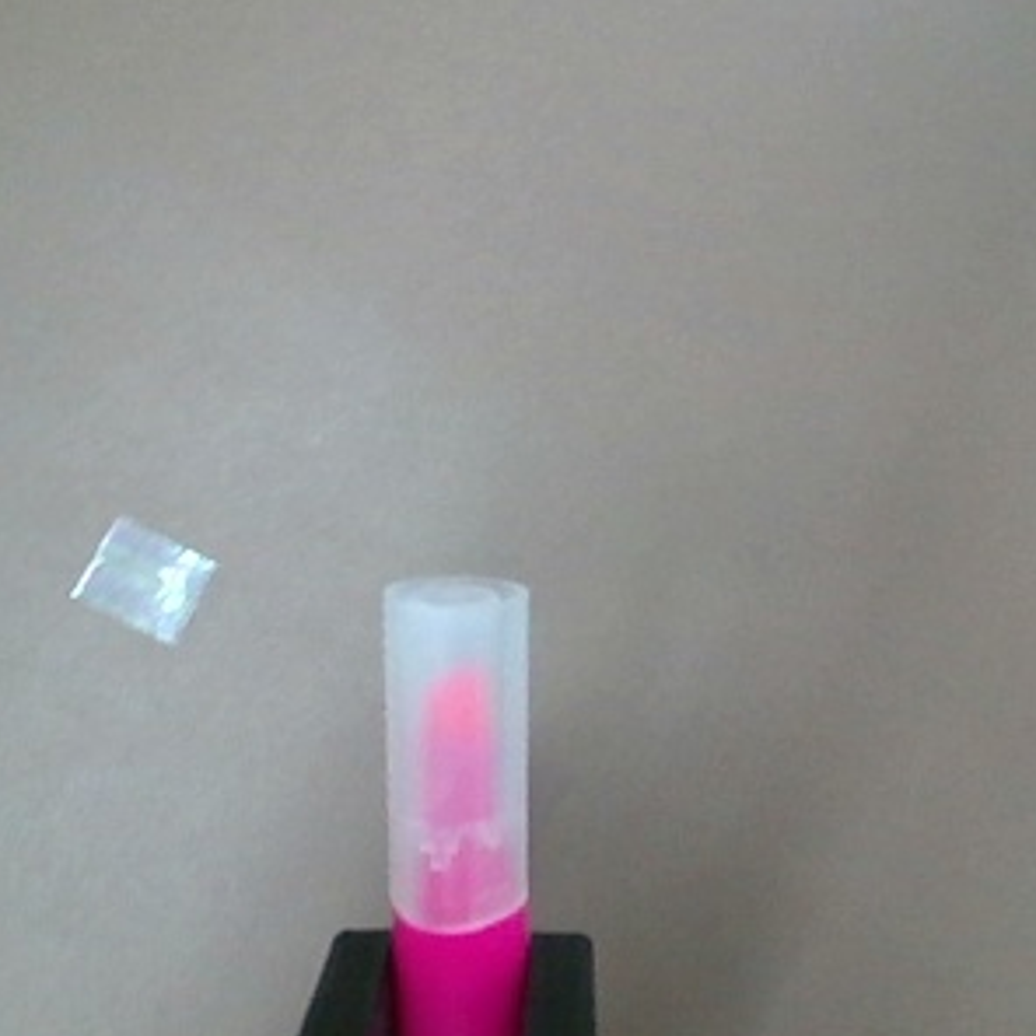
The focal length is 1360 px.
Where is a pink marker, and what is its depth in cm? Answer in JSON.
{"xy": [456, 635], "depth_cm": 14.0}
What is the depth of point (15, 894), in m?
0.340
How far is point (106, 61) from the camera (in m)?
0.380
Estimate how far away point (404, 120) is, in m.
0.390
